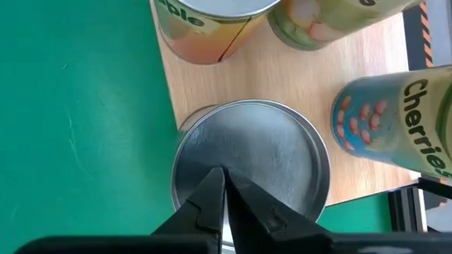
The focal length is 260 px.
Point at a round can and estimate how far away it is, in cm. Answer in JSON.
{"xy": [395, 109], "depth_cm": 14.4}
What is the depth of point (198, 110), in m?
0.19
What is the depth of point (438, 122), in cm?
12.0
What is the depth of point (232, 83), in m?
0.20
